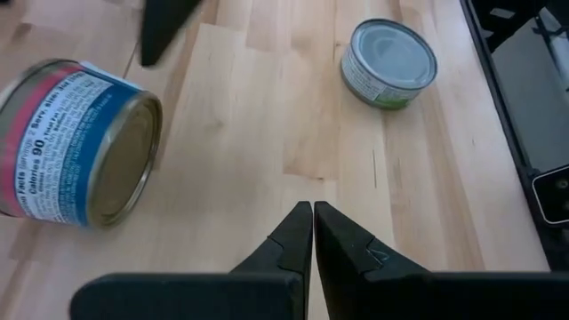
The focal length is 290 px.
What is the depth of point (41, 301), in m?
0.157
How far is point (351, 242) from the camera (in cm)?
7.1
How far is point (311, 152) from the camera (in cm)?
23.5
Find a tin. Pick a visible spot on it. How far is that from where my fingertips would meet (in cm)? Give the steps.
Where the fingertips would meet: pixel (313, 213), depth ≈ 11.0 cm
Tin: pixel (82, 118), depth ≈ 12.2 cm
Ahead = object depth - fingertip depth = 12.2 - 11.0 = 1.2 cm
Right of the fingertips ≈ -9.7 cm
Down from the fingertips ≈ -3.8 cm
Distance = √(ahead² + right² + down²) = √(1.2² + (-9.7)² + (-3.8)²) = 10.5 cm
